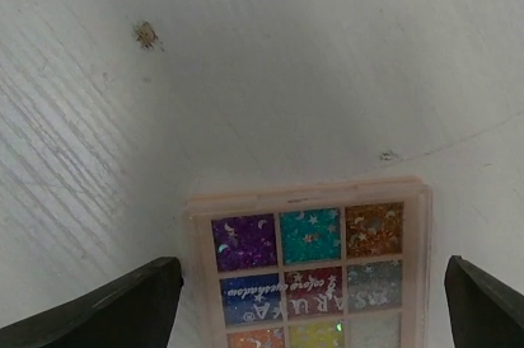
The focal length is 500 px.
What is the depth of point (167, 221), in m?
0.143
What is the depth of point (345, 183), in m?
0.147
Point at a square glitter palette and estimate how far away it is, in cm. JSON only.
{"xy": [309, 277], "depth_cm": 15.3}
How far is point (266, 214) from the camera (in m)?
0.143
